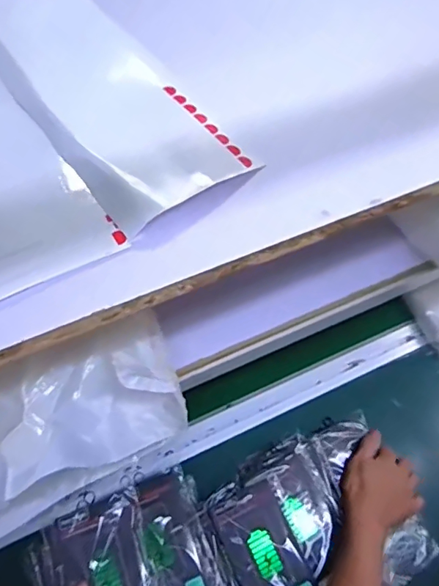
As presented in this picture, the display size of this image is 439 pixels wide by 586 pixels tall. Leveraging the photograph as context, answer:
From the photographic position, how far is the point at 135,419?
0.396 metres

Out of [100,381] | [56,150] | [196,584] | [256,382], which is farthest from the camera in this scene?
[256,382]

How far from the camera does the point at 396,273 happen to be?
1.820ft

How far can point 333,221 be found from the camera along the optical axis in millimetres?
260

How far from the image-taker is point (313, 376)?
2.420ft

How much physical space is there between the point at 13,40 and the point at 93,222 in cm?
15.3

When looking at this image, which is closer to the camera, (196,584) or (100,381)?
(100,381)

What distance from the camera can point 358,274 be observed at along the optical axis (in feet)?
1.820

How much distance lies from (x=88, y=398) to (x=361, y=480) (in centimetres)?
36.5

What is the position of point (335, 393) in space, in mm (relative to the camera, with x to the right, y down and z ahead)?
(174, 151, 731)

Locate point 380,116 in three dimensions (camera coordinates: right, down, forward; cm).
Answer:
(9.8, -10.8, 29.3)

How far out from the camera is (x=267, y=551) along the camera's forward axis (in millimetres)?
551

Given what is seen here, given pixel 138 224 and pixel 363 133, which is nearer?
pixel 138 224

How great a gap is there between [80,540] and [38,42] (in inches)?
18.30

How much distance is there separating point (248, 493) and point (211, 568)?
0.287 ft

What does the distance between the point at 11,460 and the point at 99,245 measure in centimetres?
18.2

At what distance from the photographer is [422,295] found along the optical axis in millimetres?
770

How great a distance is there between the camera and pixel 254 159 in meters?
0.276

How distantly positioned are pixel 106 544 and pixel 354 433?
340mm

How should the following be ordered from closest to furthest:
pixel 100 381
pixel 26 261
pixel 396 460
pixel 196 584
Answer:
pixel 26 261, pixel 100 381, pixel 196 584, pixel 396 460

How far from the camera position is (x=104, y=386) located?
380 mm

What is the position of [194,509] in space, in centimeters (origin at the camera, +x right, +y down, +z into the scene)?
(-2.9, 25.4, 57.6)
